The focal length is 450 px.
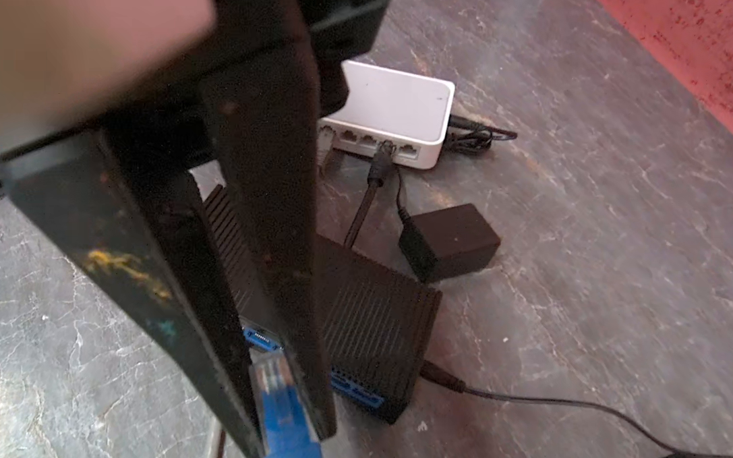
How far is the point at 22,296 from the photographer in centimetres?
21.5

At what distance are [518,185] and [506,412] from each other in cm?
18.3

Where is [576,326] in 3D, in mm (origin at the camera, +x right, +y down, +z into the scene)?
(130, 59, 309)

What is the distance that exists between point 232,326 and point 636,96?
529 mm

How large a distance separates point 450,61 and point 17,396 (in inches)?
17.33

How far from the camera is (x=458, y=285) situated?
30.4 centimetres

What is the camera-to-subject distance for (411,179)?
35.5 cm

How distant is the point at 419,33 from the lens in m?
0.497

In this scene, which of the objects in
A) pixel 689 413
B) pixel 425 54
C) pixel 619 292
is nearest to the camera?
pixel 689 413

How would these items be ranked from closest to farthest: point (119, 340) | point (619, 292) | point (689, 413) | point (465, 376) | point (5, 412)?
point (5, 412) < point (119, 340) < point (465, 376) < point (689, 413) < point (619, 292)

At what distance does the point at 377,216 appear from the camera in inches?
12.70

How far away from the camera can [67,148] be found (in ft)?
0.242

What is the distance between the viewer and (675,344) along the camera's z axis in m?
0.322

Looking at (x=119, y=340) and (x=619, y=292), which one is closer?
(x=119, y=340)

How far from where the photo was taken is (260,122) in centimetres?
8.1

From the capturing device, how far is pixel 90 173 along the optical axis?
75mm

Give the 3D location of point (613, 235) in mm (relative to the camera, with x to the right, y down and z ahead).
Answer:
(181, 7, 375)

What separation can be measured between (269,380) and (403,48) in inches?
16.52

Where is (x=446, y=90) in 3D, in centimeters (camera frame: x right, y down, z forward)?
(5.6, -9.6, 36.6)

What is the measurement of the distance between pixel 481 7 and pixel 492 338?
41.6 centimetres

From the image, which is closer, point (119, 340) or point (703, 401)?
point (119, 340)

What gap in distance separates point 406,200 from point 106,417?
0.233m

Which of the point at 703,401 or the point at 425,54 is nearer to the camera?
the point at 703,401
